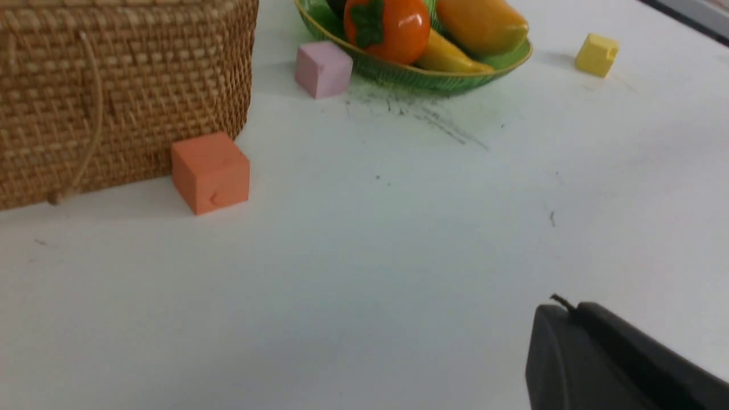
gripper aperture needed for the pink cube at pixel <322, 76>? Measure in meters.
0.048 meters
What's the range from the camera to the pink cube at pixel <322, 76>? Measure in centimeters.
43.3 centimeters
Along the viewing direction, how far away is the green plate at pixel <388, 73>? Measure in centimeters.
46.1 centimeters
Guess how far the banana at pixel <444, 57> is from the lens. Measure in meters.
0.473 meters
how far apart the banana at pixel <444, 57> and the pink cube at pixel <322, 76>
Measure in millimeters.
118 millimeters
